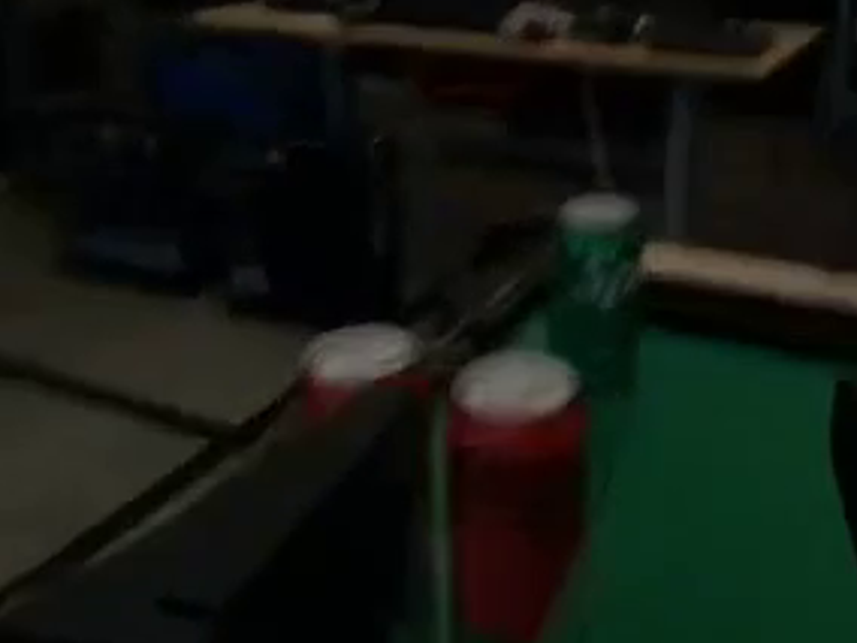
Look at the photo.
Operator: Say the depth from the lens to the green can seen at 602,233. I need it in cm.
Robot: 65.3 cm or so.
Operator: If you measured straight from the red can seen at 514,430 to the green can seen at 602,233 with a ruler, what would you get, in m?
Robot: roughly 0.261 m
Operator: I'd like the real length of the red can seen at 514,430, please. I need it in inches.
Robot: That's around 5.2 in.
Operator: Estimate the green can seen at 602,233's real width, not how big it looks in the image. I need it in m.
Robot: About 0.055 m across.
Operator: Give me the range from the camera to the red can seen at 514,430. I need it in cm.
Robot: Close to 41.4 cm.
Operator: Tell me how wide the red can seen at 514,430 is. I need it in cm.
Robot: Probably around 5.8 cm.
